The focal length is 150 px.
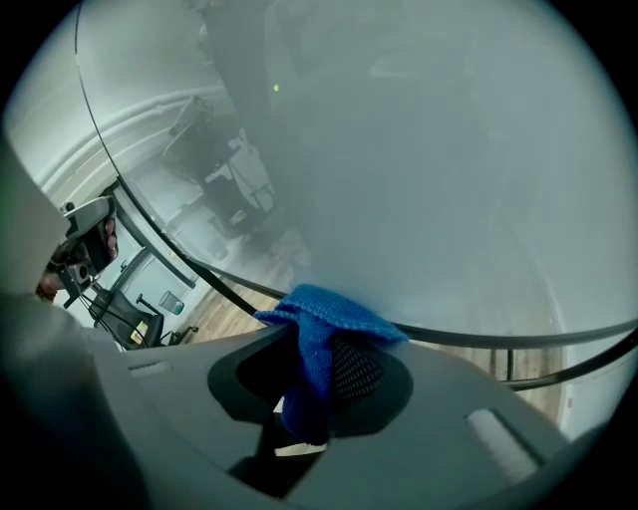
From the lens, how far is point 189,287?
157.5 centimetres

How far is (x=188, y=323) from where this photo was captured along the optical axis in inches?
49.32

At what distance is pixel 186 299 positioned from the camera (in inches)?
59.32

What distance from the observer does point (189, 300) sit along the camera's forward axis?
58.31 inches

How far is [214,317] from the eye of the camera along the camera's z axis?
1214 millimetres

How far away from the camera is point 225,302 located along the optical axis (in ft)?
4.31

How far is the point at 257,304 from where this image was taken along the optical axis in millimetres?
1185
